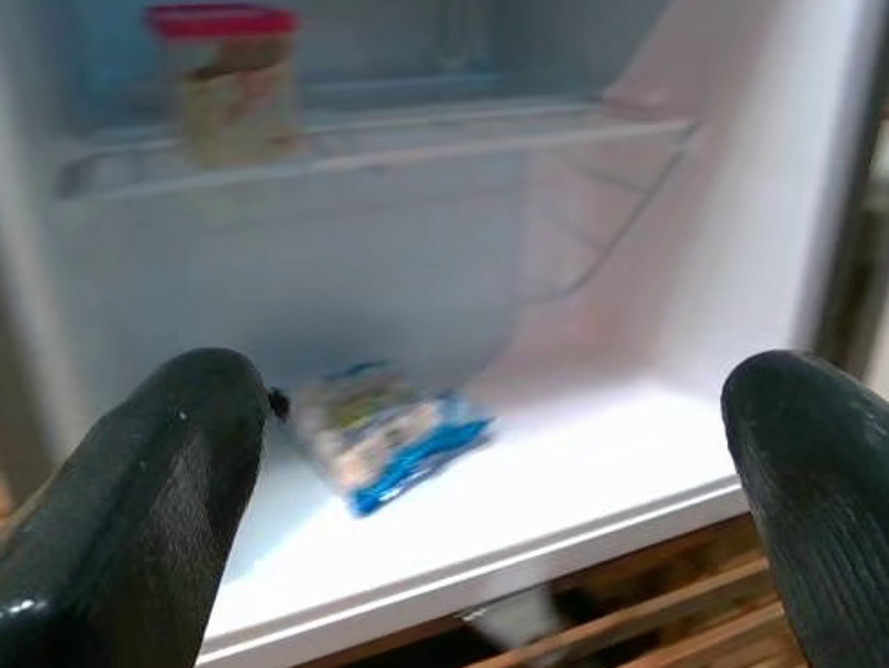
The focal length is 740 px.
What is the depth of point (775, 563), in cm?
8.8
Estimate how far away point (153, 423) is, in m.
0.073
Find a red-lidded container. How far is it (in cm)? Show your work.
Location: (229, 48)
Edge pixels: (172, 85), (292, 82)
Apparent size = sqrt((292 - 172)**2 + (85 - 82)**2) = 120 px
Real size ~ 5.8 cm
Depth = focal length * real size / apparent size = 740 * 5.8 / 120 = 35.8 cm
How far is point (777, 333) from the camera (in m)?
0.438
